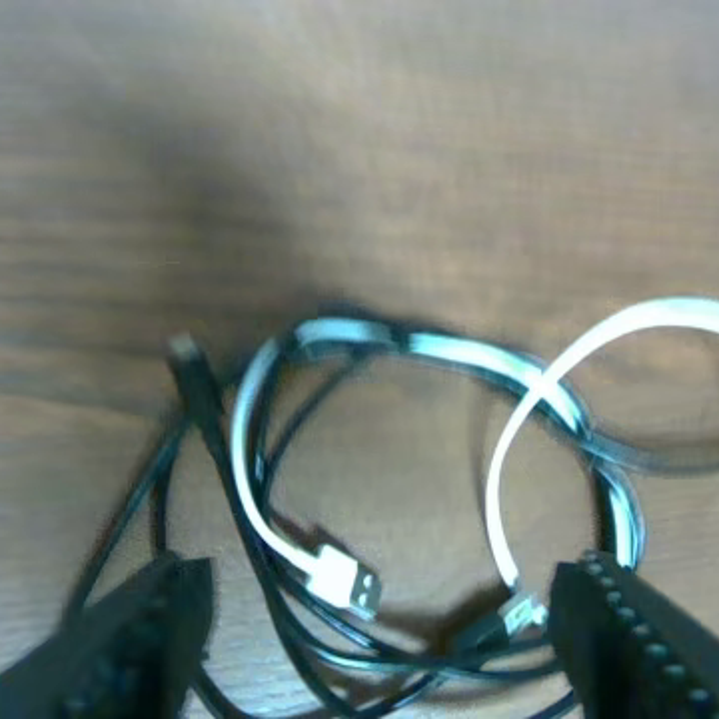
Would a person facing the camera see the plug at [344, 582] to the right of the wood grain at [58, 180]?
No.

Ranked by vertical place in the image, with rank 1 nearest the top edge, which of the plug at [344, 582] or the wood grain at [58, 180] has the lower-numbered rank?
The wood grain.

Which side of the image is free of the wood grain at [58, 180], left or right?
Right.

